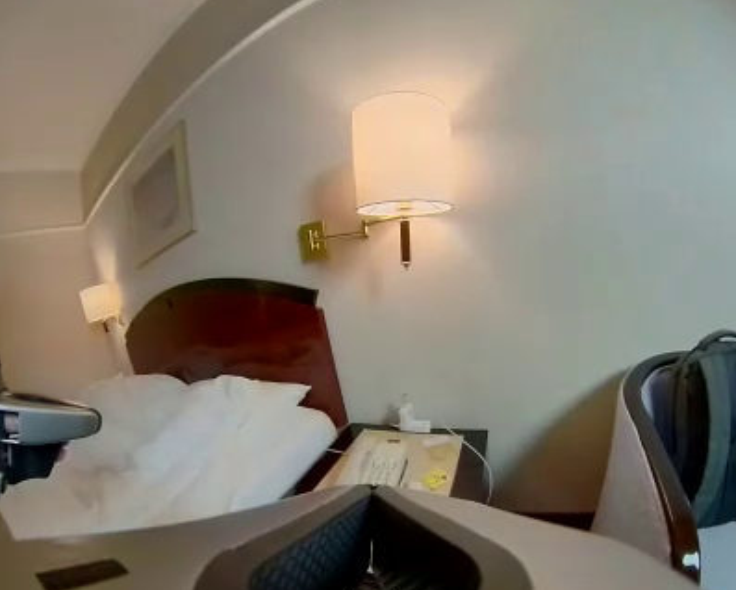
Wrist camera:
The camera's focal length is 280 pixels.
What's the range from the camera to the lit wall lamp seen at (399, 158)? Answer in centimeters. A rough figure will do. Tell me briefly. Looks like 59 centimeters.
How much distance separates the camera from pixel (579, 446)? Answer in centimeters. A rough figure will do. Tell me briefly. Maybe 67 centimeters.
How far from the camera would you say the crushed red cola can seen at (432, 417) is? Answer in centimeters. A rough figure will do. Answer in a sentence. I don't see any crushed red cola can in this image.
